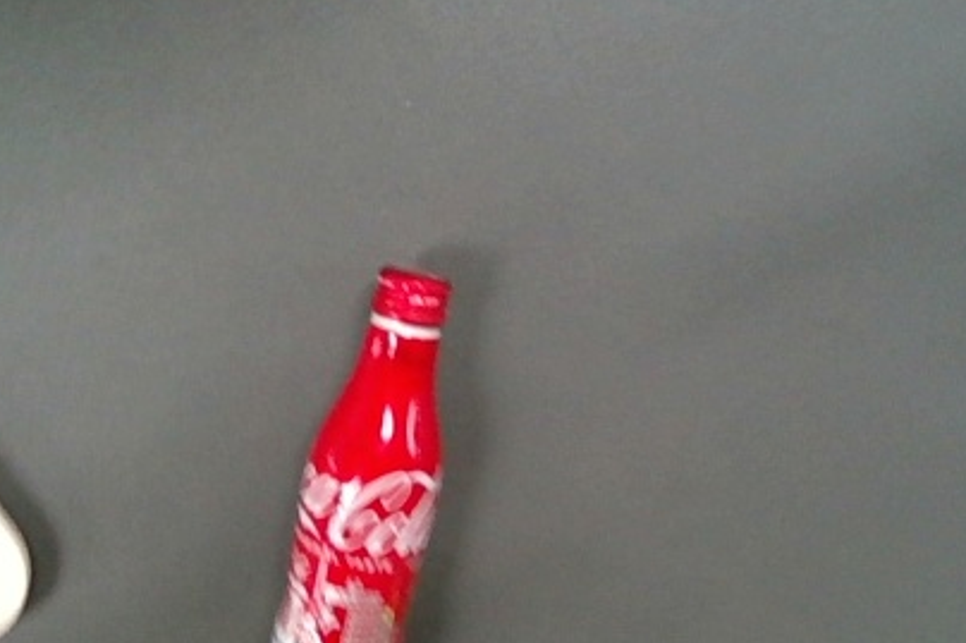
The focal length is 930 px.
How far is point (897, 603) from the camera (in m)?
0.42
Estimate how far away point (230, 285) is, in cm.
36.3
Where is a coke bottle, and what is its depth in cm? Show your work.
Position in the image: (371, 476)
Endpoints: (298, 492), (432, 517)
Span in pixels = sqrt((432 - 298)^2 + (517 - 492)^2) = 136 px
Physical span: about 5.1 cm
Depth = focal length * physical span / span in pixels = 930 * 5.1 / 136 = 34.9 cm
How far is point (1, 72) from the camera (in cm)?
33.7
